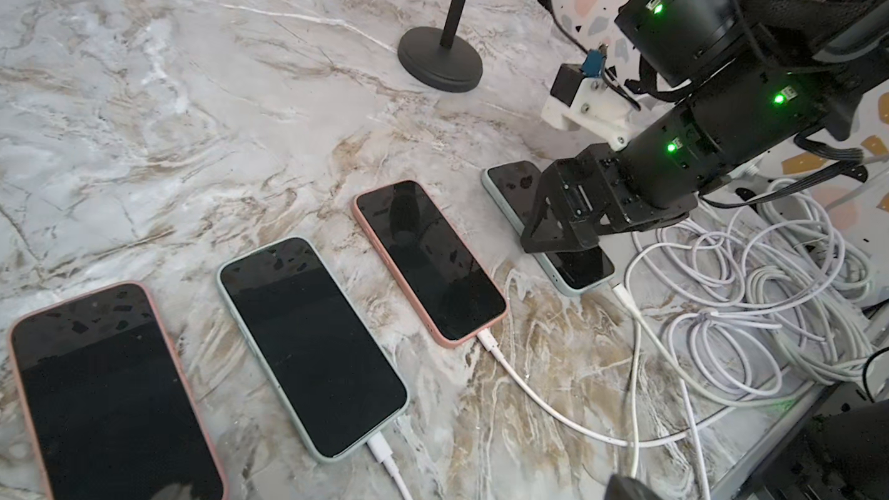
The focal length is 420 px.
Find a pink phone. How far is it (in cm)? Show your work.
Position in the image: (457, 300)
Edges: (383, 186), (478, 331)
Apparent span = sqrt((478 - 383)**2 + (331 - 186)**2) = 173 px
Real span ~ 14.2 cm
Depth = focal length * real span / apparent span = 420 * 14.2 / 173 = 34.5 cm
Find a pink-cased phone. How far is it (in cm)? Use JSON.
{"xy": [35, 313], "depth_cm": 24.2}
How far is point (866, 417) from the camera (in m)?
0.330
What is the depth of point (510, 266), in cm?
37.7
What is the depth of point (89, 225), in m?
0.290
